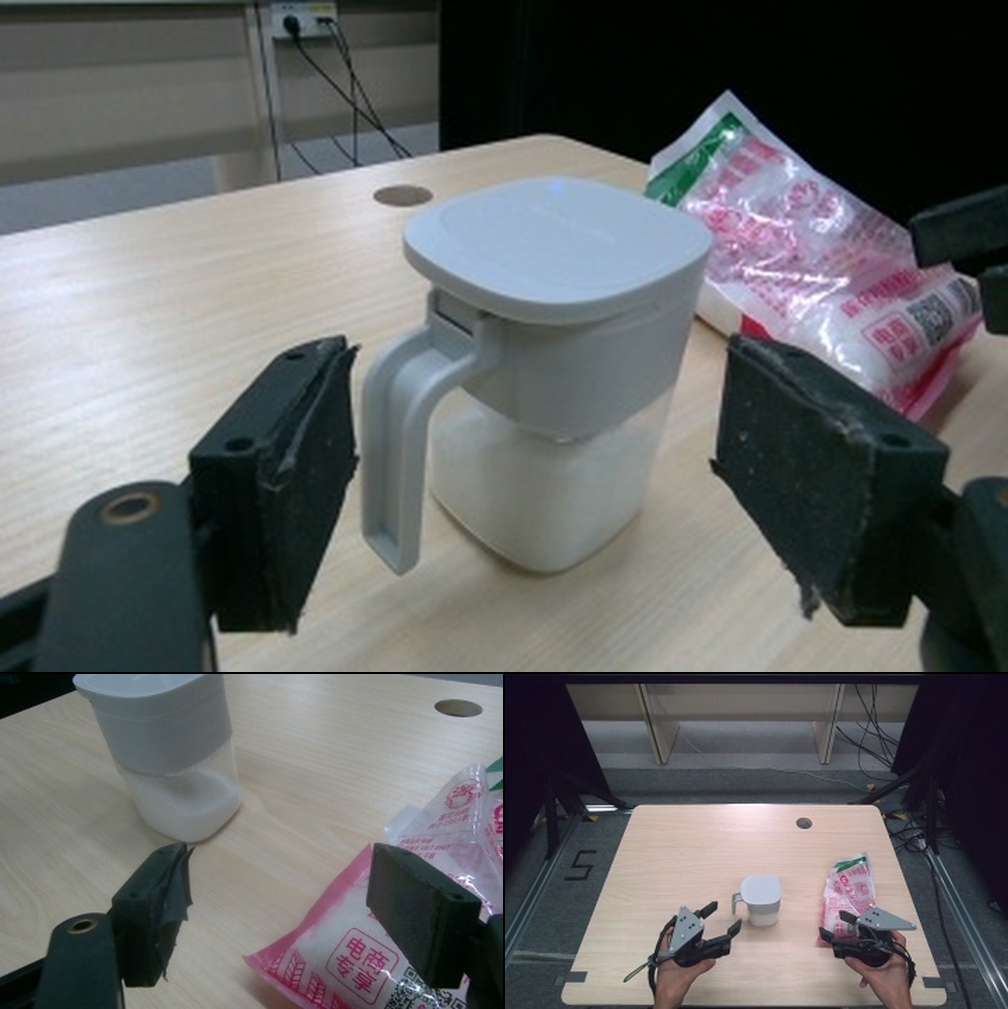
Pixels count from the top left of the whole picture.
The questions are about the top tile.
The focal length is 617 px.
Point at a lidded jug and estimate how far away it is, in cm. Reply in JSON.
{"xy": [542, 364], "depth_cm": 16.2}
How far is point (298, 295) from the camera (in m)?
0.363
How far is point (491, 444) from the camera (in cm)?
19.2
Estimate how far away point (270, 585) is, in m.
0.071
